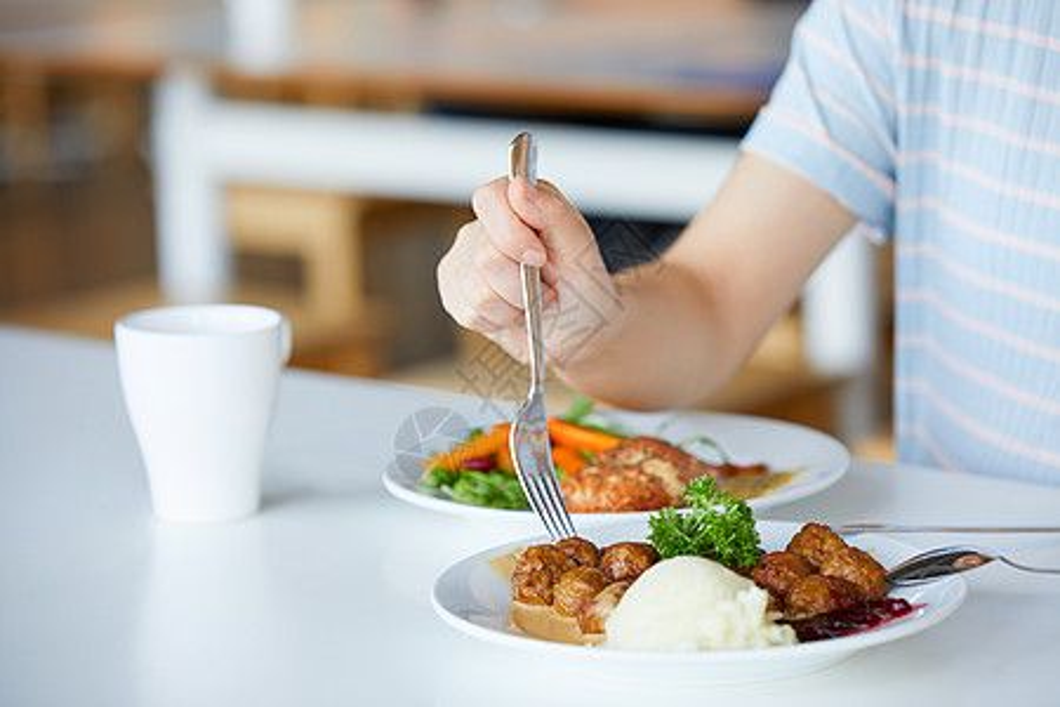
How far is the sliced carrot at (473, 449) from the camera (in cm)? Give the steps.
Edges: (424, 465), (511, 463)
Actual size ≈ 4.3 cm
Apparent size = √((511 - 424)² + (465 - 463)²) = 87 px
Focal length ≈ 2580 px
Depth = focal length × actual size / apparent size = 2580 × 4.3 / 87 = 127.5 cm
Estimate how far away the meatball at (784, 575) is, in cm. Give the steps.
Edges: (763, 588), (797, 554)
Actual size ≈ 2.0 cm
Apparent size = √((797 - 763)² + (588 - 554)²) = 48 px
Depth = focal length × actual size / apparent size = 2580 × 2.0 / 48 = 107.5 cm
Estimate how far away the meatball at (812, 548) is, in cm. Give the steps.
Edges: (785, 550), (846, 545)
Actual size ≈ 2.6 cm
Apparent size = √((846 - 785)² + (550 - 545)²) = 61 px
Depth = focal length × actual size / apparent size = 2580 × 2.6 / 61 = 110.0 cm
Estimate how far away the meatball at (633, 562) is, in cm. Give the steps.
Edges: (599, 559), (659, 559)
Actual size ≈ 2.5 cm
Apparent size = 659 - 599 = 60 px
Depth = focal length × actual size / apparent size = 2580 × 2.5 / 60 = 107.5 cm
